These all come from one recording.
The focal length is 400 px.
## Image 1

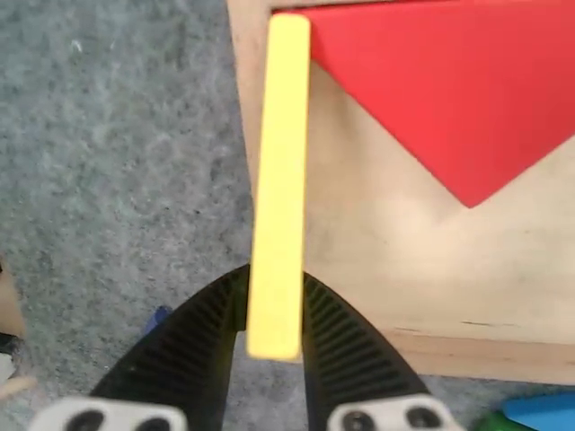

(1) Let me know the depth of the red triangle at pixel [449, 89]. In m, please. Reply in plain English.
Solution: It's 0.096 m away.
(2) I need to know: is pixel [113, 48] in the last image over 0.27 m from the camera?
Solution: No
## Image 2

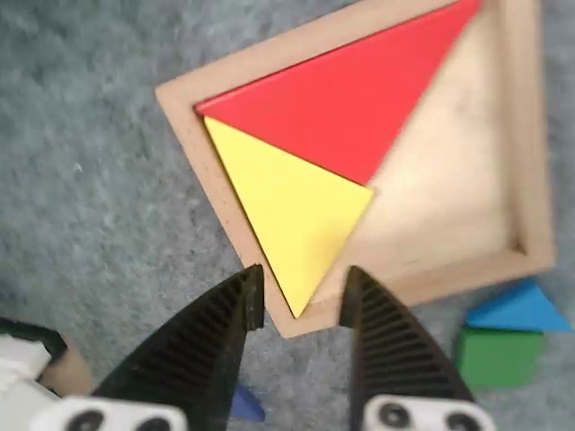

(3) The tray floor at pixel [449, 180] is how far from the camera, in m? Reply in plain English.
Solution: It's roughly 0.163 m from the lens.
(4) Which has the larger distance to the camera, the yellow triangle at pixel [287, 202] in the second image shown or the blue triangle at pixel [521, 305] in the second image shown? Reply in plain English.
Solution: The blue triangle, by depth.
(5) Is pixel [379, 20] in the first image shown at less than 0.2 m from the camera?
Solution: Yes
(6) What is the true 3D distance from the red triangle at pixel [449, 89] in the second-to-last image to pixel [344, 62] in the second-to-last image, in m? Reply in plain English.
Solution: Approximately 0.026 m.
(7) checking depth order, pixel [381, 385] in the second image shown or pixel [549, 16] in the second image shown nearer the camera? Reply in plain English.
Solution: I'd say pixel [381, 385] in the second image shown.
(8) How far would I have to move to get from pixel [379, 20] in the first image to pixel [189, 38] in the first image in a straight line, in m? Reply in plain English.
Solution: Best guess: 0.050 m.
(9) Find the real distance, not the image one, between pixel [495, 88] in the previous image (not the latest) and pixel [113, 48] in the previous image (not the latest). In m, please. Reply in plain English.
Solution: Just about 0.099 m.
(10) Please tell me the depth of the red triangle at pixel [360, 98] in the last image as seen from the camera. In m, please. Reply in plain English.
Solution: It's 0.141 m away.
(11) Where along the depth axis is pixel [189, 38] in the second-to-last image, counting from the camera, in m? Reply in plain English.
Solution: Pixel [189, 38] in the second-to-last image sits about 0.107 m away.
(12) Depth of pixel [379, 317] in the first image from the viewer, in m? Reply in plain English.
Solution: That's 0.142 m.
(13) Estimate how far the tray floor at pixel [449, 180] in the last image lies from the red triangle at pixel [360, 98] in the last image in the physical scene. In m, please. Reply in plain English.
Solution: Around 0.052 m, point to point.
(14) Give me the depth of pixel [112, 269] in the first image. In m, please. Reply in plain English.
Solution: About 0.150 m from the camera.
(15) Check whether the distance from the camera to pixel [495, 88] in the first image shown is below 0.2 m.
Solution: Yes
